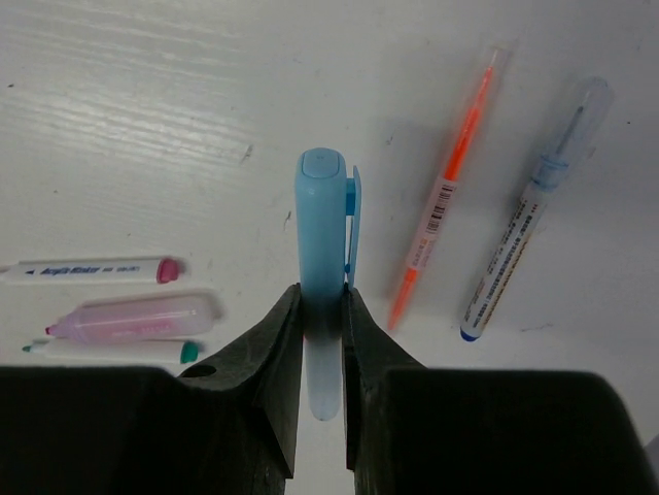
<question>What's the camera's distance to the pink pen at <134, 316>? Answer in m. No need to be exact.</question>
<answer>around 0.22 m</answer>
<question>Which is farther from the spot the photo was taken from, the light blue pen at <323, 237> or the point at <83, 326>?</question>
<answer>the point at <83, 326></answer>
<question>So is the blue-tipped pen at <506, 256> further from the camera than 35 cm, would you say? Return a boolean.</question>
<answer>false</answer>
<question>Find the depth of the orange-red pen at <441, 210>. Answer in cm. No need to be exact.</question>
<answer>around 18 cm</answer>
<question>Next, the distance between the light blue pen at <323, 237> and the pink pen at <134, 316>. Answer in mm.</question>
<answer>around 160 mm</answer>
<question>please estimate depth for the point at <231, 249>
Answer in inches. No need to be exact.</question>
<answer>around 8 in</answer>
